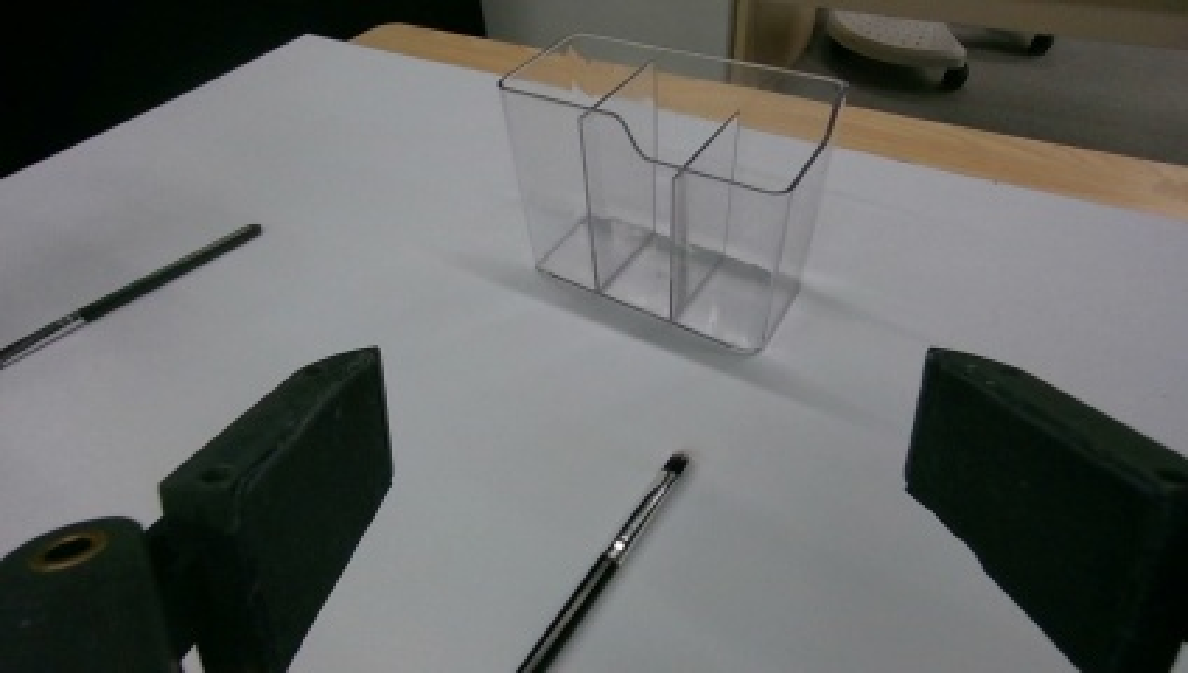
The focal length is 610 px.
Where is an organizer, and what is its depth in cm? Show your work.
Position in the image: (671, 141)
Endpoints: (623, 301), (680, 50)
Size in the image = √((680 − 623)² + (301 − 50)²) = 257 px
True size ≈ 11.4 cm
Depth = focal length × true size / size in the image = 610 × 11.4 / 257 = 27.1 cm
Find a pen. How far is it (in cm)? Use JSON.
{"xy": [138, 287], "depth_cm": 33.7}
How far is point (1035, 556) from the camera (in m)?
0.076
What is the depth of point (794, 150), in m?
0.253
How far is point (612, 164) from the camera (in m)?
0.242
